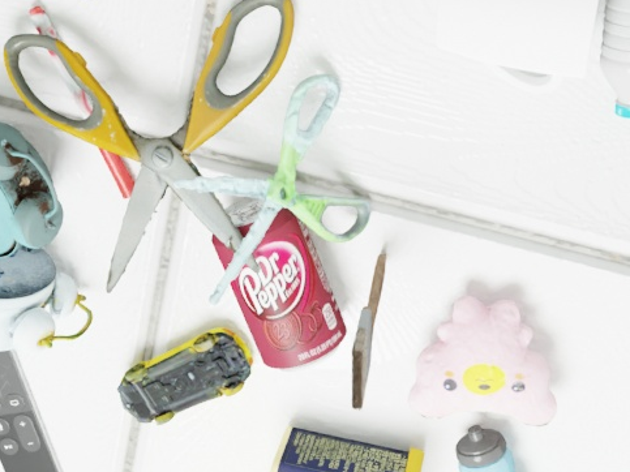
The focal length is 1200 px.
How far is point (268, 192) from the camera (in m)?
0.743
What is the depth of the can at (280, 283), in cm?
81.4
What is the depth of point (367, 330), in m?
0.764
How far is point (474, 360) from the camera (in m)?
0.798
